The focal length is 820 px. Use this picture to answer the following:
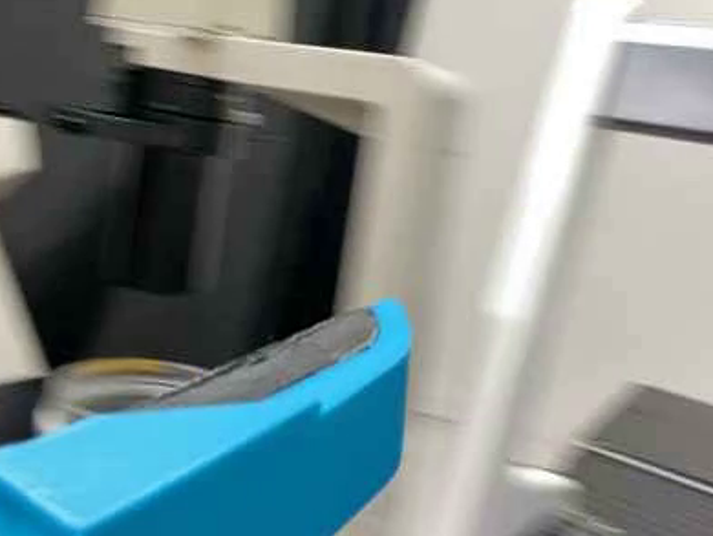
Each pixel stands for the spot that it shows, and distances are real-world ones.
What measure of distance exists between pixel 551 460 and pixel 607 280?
1.638 feet

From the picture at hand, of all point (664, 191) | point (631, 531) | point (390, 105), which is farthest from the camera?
point (664, 191)

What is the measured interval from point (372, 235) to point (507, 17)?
86.6 centimetres

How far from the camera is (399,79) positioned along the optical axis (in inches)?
13.25

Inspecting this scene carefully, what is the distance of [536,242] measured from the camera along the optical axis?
15.49 inches

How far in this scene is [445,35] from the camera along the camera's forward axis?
118.0 centimetres

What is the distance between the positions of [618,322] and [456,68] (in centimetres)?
42.7

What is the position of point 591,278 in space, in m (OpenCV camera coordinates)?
(0.298, 0.014, 1.037)

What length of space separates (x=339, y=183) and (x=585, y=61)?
779 millimetres

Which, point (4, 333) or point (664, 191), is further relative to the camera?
point (664, 191)

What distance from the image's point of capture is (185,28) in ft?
1.279

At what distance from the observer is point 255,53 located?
0.376 meters

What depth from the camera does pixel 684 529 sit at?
0.483 metres

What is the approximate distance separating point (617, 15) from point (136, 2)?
237 mm

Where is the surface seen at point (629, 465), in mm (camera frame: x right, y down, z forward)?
(191, 138, 580)

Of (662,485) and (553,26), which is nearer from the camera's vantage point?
(662,485)

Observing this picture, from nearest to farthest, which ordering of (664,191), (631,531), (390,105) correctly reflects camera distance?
(390,105) → (631,531) → (664,191)

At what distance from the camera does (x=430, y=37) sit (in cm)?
119.4

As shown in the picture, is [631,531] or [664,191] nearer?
[631,531]

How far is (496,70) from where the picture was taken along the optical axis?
1135mm

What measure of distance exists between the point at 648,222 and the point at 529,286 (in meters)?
0.670

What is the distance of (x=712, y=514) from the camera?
0.511m

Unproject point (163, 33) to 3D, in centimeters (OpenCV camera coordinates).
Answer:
(-9.3, -11.3, 39.6)
